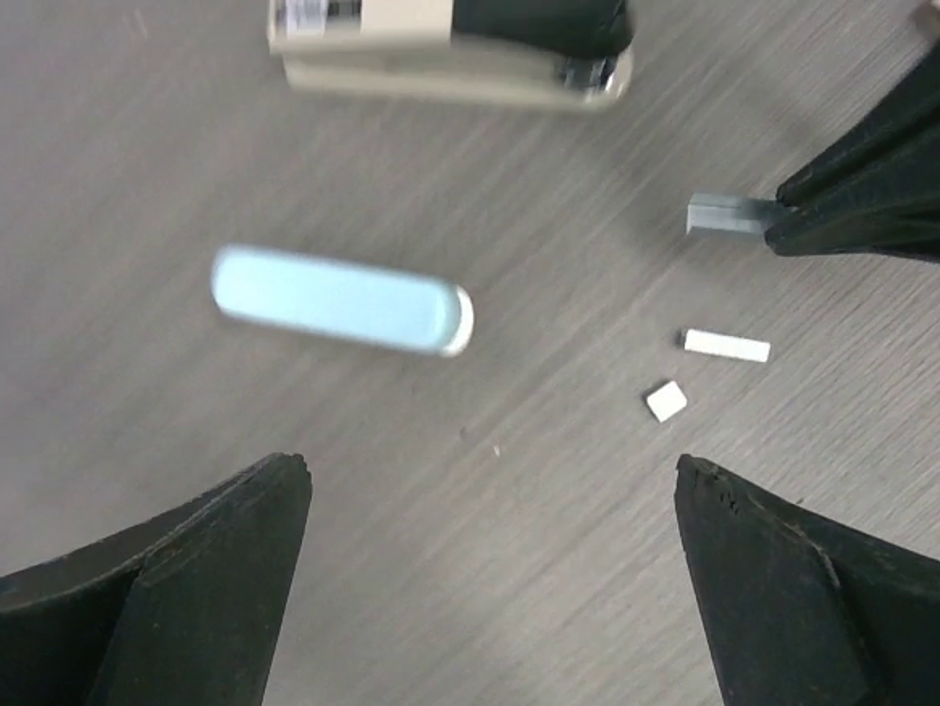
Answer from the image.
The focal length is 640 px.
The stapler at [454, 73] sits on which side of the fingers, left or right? Left.
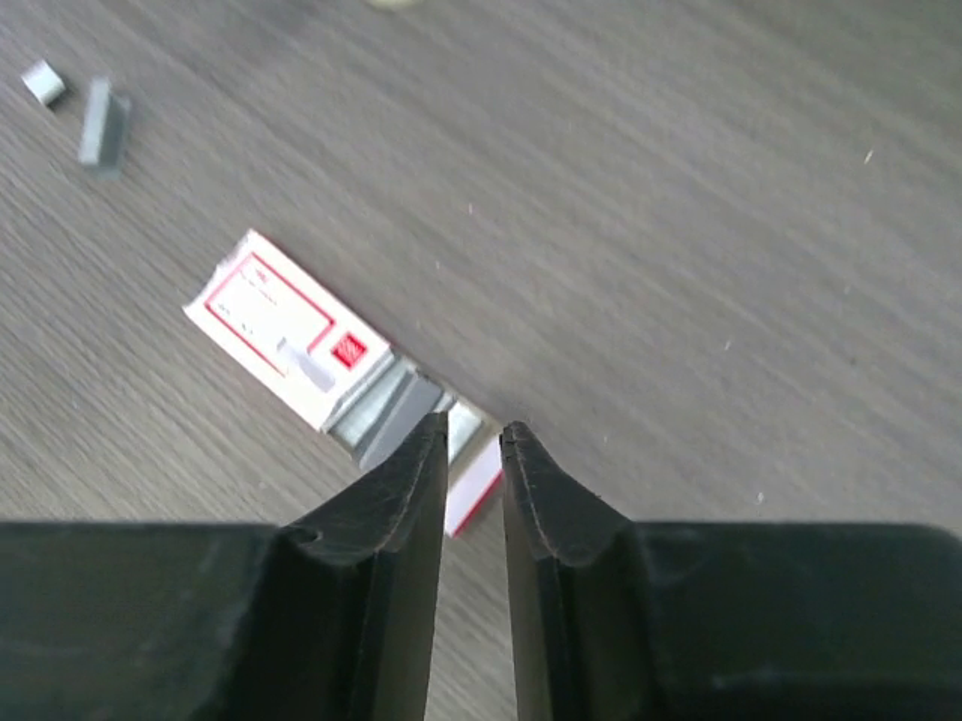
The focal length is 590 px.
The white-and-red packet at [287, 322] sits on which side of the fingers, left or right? Left.
